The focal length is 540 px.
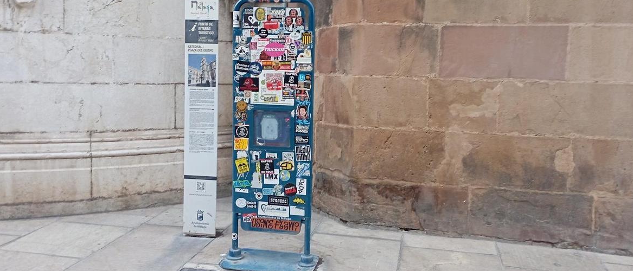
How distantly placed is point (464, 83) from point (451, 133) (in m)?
0.52

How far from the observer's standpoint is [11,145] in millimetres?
5874

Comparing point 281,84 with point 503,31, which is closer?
point 281,84

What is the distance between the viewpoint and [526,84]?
528 cm

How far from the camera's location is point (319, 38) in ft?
20.5

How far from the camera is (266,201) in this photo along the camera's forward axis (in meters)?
4.61

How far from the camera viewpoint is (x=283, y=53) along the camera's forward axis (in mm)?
4425

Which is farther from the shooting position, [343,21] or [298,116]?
[343,21]

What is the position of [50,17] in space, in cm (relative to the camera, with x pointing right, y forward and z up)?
(-293, 591, 131)

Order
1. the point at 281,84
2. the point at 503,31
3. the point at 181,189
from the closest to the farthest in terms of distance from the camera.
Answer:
the point at 281,84 → the point at 503,31 → the point at 181,189

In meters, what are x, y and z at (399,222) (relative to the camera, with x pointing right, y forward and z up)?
(0.88, 5.70, -0.93)

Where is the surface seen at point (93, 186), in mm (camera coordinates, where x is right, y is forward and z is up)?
(-2586, 6222, -588)

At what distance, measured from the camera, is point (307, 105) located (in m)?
4.45

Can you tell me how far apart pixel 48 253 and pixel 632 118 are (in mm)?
5624

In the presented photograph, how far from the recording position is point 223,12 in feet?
22.5

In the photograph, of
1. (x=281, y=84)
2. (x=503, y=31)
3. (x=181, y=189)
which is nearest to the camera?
(x=281, y=84)

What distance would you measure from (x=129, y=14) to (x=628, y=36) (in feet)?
17.3

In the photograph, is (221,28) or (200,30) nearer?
(200,30)

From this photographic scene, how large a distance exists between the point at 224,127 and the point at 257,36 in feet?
9.05

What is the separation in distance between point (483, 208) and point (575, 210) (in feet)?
2.84

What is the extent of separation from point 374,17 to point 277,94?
1728 mm

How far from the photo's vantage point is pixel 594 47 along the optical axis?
5.12 m

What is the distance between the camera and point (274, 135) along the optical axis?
4.54 meters
